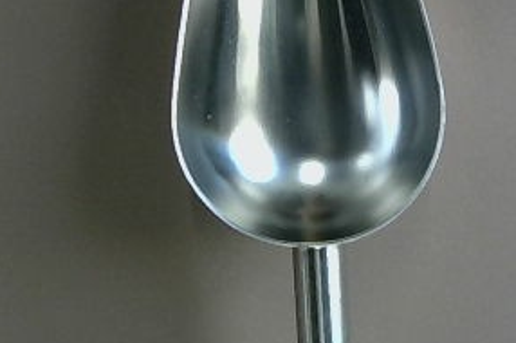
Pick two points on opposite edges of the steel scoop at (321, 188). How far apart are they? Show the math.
True span: about 7.8 cm
Opposite edges: (193, 188), (421, 188)
Span in the image = 421 - 193 = 228 px
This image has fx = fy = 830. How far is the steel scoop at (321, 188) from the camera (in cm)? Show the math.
Distance from the camera = focal length * true span / span in the image = 830 * 7.8 / 228 = 28.4 cm
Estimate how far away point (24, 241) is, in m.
0.336
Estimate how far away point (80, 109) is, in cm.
33.3
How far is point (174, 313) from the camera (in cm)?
34.0
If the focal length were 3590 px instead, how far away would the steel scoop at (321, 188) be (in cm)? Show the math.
Distance from the camera = focal length * true span / span in the image = 3590 * 7.8 / 228 = 122.8 cm
